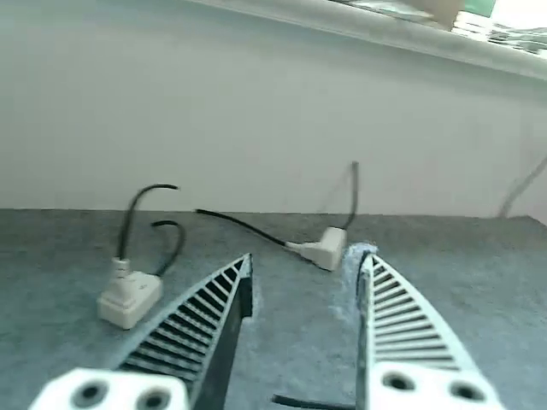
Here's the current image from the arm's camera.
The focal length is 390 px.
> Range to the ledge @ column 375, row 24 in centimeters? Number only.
42.6
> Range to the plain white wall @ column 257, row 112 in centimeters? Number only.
46.2
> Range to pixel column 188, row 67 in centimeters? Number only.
41.4
